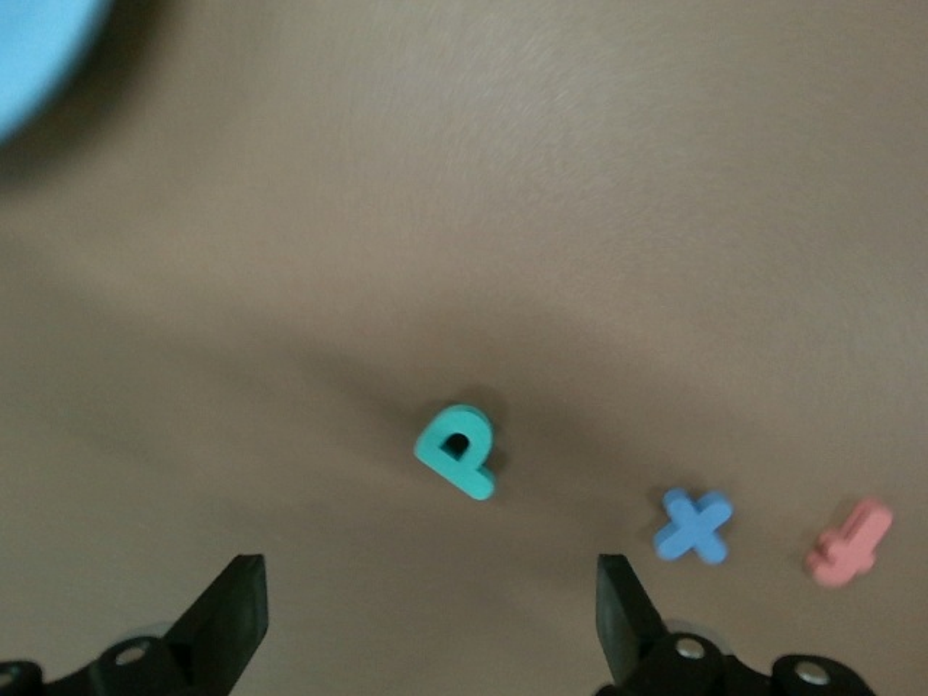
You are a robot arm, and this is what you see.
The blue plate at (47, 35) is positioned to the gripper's left.
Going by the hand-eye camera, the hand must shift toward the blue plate up.
